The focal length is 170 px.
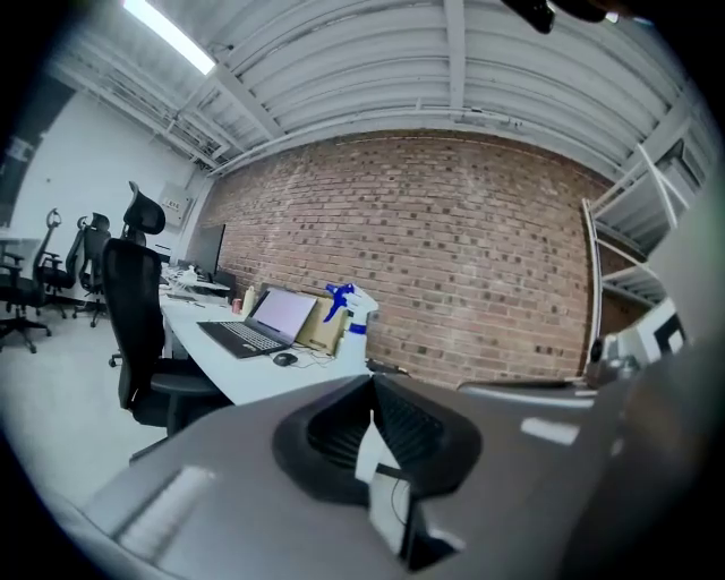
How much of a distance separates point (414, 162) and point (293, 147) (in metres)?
1.337

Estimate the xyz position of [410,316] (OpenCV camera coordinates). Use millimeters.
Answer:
(235, 144, 878)

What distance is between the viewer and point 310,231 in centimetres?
115.2

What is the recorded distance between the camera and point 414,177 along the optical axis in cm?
99.2

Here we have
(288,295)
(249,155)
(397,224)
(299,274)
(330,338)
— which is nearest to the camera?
(330,338)

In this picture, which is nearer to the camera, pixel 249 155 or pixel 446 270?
pixel 446 270

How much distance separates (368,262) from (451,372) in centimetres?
75.1

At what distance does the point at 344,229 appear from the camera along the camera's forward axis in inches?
42.23

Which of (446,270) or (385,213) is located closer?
(446,270)

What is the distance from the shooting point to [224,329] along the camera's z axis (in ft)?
1.951

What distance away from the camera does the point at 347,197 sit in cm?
111.1

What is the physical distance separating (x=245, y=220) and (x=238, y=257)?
1.325 feet

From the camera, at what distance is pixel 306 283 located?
1.093m

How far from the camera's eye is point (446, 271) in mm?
858

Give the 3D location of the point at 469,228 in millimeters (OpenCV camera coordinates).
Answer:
(584, -345, 850)

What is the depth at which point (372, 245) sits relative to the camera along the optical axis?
1001 mm

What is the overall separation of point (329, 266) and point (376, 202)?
52.2 centimetres
